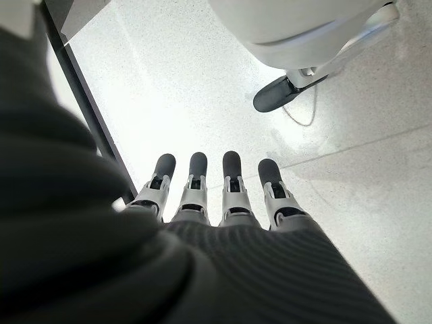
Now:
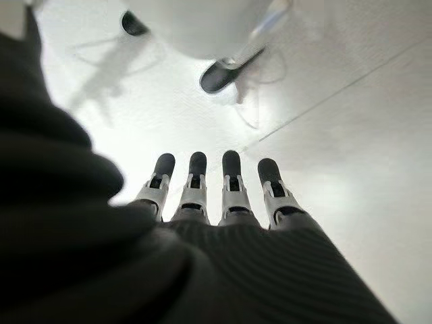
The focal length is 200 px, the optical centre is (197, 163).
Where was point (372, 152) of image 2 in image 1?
[423, 198]
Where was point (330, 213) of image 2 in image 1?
[360, 248]
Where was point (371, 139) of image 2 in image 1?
[426, 184]
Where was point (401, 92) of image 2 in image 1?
out of view
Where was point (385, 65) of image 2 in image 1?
out of view
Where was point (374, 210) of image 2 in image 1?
[408, 256]
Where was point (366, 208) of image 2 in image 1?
[400, 252]
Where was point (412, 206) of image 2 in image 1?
out of view
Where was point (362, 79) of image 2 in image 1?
out of view
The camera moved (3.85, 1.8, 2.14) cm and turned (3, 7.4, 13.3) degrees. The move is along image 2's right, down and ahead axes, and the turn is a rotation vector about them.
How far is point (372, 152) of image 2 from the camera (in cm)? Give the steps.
Same point in image 1: (423, 198)
Lens distortion: too large to triangulate
Depth: about 49.7 cm
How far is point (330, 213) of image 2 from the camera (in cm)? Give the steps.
Same point in image 1: (360, 248)
Lens distortion: small
Corrected for the turn = (360, 248) rotated by (-3, -7.4, -13.3) degrees = (338, 218)
Disparity in x = 338 - 330 = 8 px, too small to triangulate
Depth: about 53.2 cm
